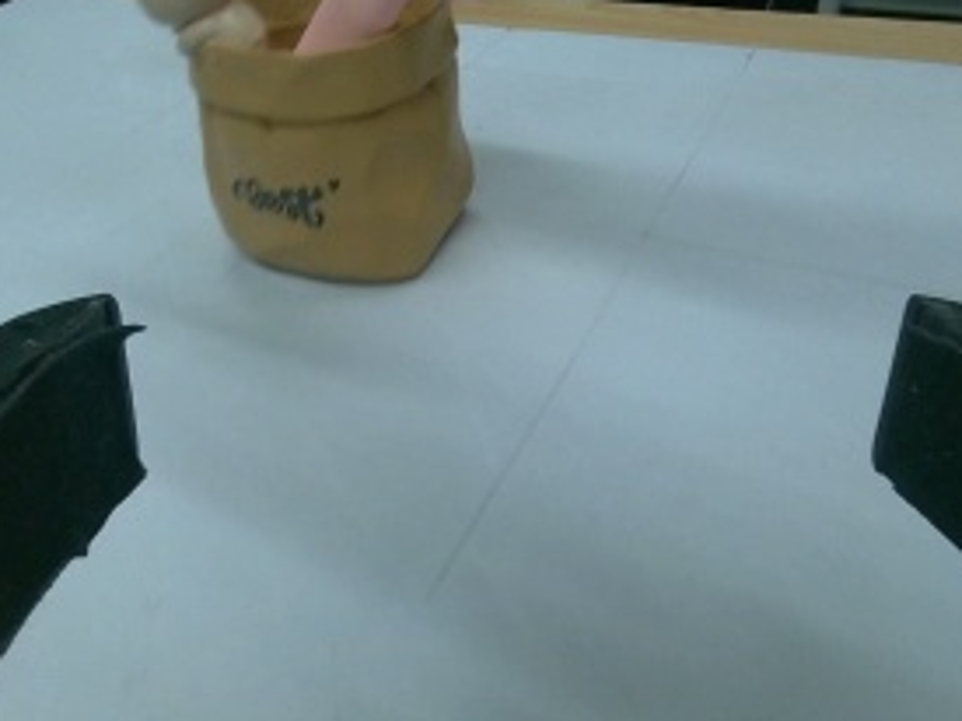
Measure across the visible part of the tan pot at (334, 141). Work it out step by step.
Real size: about 7.5 cm
Edge pixels: (204, 140), (458, 110)
Size in the image = sqrt((458 - 204)^2 + (140 - 110)^2) = 256 px
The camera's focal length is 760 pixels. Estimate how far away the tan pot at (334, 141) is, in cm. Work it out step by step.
Distance from the camera = focal length * real size / size in the image = 760 * 7.5 / 256 = 22.3 cm
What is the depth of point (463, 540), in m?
0.165
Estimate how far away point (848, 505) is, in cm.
16.0
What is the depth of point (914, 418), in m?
0.082
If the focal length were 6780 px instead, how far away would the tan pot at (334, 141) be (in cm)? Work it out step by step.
Distance from the camera = focal length * real size / size in the image = 6780 * 7.5 / 256 = 198.6 cm
